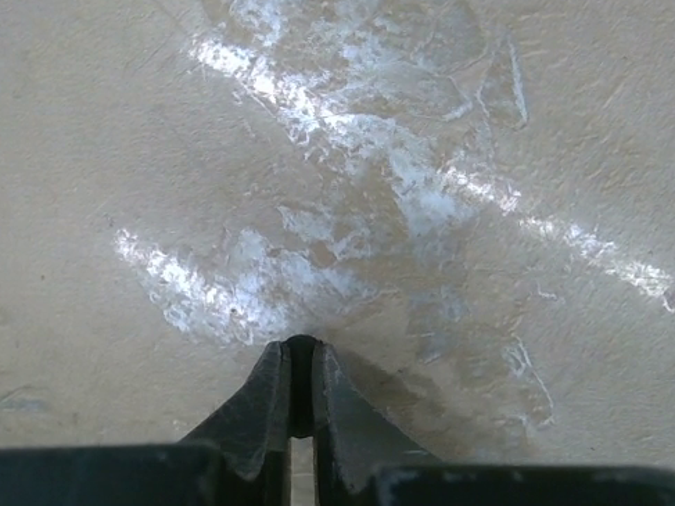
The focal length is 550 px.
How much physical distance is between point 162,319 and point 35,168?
65 millimetres

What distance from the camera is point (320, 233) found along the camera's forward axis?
156mm

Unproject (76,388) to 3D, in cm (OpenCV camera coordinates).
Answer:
(-8.5, 4.4, 17.1)

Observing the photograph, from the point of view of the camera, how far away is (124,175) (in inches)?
6.56

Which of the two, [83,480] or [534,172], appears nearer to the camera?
[83,480]

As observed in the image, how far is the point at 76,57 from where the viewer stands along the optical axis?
0.554 feet

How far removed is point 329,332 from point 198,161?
0.063 m

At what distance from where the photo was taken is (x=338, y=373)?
0.116 metres

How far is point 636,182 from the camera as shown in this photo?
0.141 m

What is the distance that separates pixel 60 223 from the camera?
171 mm

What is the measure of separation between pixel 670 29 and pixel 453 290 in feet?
0.268

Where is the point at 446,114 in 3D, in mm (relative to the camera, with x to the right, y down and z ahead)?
(29, -37, 149)

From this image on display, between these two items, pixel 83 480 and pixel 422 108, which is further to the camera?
pixel 422 108

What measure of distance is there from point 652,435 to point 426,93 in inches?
4.21

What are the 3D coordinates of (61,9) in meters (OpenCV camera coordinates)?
(-0.086, -0.076, 0.170)

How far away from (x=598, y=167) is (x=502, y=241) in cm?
3.0

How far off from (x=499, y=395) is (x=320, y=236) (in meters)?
0.066

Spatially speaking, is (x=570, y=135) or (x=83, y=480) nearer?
(x=83, y=480)

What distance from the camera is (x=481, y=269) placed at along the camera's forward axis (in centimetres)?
14.8

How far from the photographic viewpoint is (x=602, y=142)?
14.2 centimetres

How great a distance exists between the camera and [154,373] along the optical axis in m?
0.166
